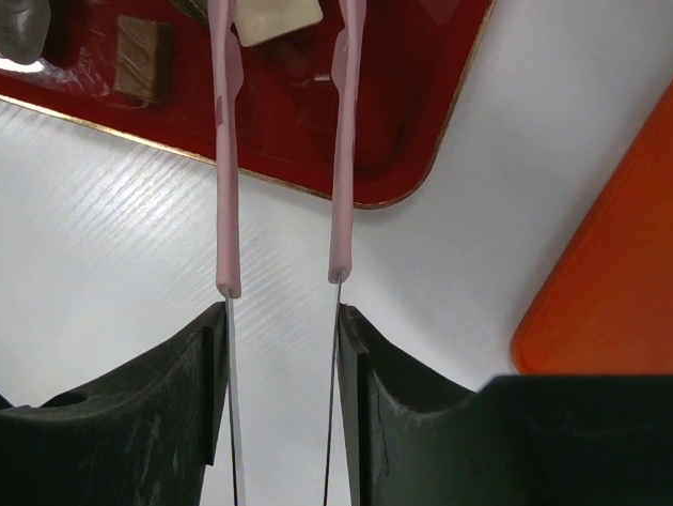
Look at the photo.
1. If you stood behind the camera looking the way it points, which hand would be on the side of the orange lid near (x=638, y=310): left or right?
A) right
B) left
A)
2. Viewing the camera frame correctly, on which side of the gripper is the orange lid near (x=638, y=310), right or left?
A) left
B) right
B)
